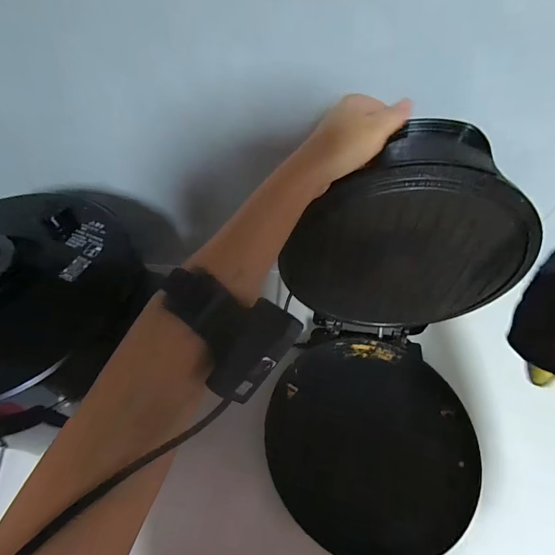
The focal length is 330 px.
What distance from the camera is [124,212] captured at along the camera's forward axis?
422 mm

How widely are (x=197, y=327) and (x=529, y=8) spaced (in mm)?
831

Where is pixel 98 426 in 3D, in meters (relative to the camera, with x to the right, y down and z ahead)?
(-0.107, 0.089, 0.188)

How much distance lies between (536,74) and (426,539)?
83.0 cm

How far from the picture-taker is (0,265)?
298 mm

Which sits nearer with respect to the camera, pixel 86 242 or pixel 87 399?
pixel 87 399

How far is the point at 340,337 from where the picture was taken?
1.730 feet

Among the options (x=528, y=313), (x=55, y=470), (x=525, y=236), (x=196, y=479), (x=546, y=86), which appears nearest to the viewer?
(x=55, y=470)

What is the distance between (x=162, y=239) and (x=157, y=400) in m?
0.316

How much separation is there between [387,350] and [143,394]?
411 mm

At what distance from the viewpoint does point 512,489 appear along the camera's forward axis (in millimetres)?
462

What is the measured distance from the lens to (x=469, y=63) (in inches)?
28.09

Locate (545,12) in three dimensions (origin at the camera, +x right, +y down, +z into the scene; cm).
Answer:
(47.7, -47.2, 62.0)

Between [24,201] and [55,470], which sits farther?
[24,201]

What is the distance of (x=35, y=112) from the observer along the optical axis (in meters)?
0.723

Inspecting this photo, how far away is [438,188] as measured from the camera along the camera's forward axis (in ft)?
1.021

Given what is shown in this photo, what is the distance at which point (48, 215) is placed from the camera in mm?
345

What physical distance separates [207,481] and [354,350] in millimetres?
347

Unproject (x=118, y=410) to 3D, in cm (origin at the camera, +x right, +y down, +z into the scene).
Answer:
(-9.9, 8.3, 19.6)

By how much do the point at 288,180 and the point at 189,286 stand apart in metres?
0.111

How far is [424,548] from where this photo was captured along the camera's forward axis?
0.383 meters

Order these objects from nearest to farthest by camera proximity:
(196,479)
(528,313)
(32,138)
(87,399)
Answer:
(87,399) → (528,313) → (196,479) → (32,138)
